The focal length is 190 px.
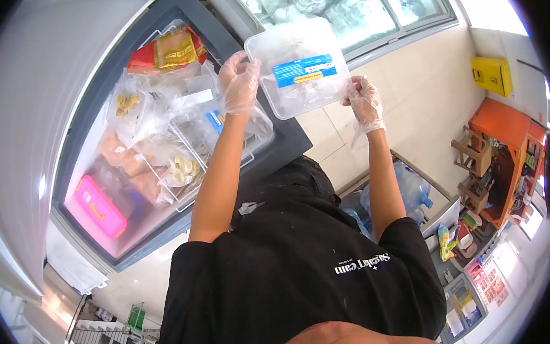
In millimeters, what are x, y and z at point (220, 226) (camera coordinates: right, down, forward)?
(-102, 104, 347)

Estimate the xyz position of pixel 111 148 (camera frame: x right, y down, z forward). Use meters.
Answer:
(-0.833, -0.124, 0.726)

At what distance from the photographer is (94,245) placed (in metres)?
0.791

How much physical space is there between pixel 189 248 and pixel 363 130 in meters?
0.397

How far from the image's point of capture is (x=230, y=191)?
0.358 m

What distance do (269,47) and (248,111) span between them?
0.548ft

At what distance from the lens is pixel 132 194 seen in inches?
39.15

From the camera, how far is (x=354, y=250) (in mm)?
226

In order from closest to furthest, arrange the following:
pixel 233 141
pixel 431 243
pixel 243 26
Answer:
1. pixel 233 141
2. pixel 243 26
3. pixel 431 243

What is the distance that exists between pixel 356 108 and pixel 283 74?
0.542ft

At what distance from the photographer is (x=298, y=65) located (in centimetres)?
36.6

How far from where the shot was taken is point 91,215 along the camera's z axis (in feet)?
2.637

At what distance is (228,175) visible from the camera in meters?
0.342

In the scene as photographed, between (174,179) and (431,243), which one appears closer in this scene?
(174,179)

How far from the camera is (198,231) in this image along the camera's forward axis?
0.318m

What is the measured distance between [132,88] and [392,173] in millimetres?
733

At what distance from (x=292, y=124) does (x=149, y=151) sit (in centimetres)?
52.9

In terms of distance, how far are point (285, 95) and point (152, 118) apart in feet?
1.408

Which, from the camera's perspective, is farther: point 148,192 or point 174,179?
point 148,192

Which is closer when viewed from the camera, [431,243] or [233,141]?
[233,141]

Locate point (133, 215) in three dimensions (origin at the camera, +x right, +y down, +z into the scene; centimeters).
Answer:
(-97.0, 29.9, 105.7)

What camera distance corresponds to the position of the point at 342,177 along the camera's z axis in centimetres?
164.2

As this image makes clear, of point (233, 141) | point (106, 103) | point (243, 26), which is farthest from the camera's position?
point (106, 103)
